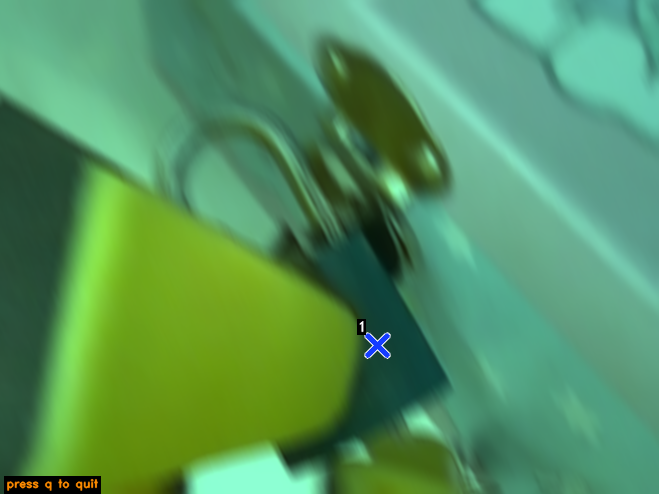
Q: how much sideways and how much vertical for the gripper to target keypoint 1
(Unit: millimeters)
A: 17 to the right and 16 up
